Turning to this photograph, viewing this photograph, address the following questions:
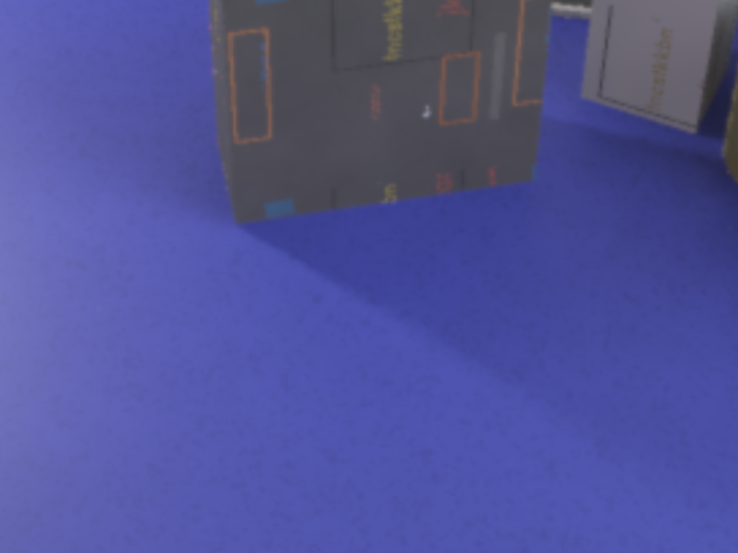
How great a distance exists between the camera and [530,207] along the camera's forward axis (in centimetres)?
94.0

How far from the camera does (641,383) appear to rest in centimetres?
86.4

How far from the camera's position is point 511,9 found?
86.1cm

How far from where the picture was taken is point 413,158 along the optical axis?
0.921 meters

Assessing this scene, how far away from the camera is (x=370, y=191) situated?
93.2 centimetres

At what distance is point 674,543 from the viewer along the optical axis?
80.5cm
